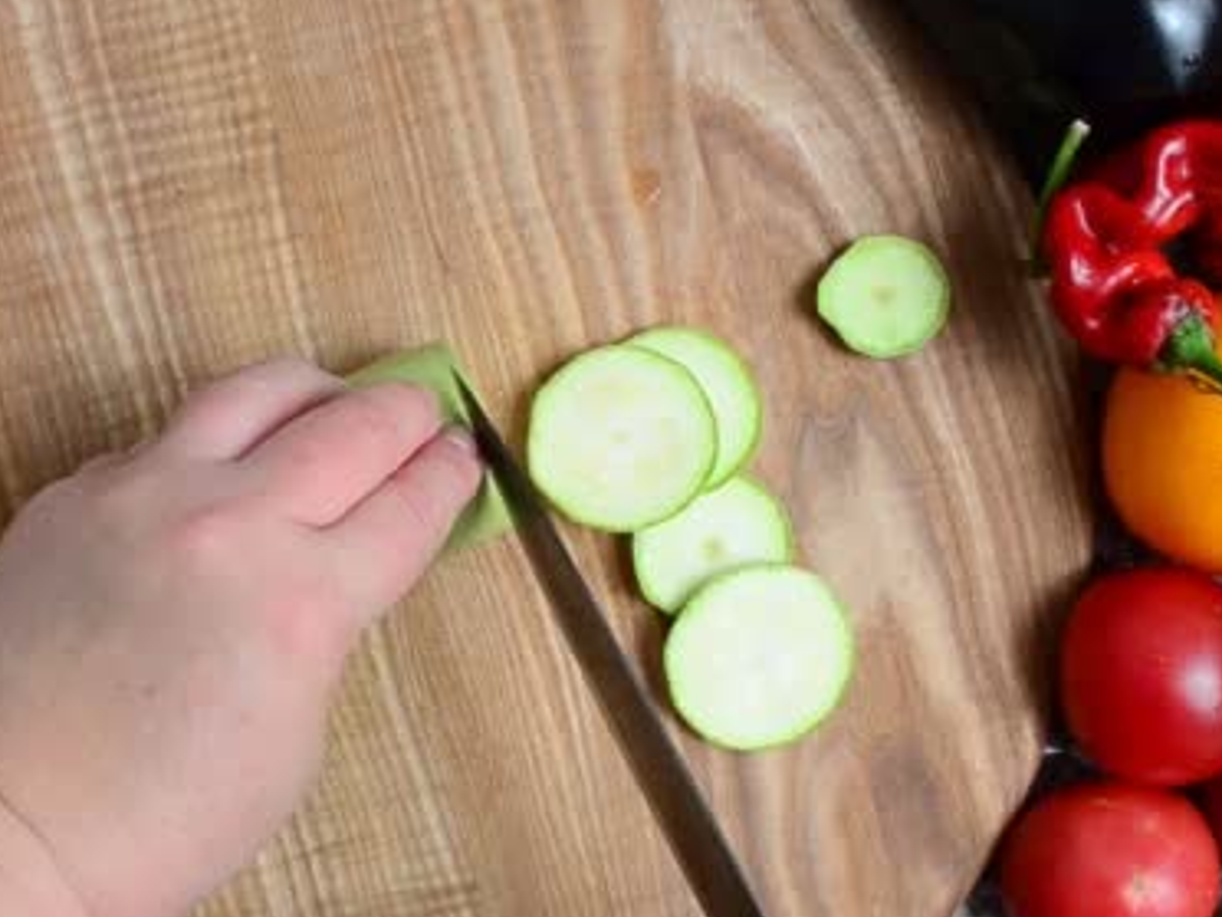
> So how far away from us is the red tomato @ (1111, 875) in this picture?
~81.5 cm.
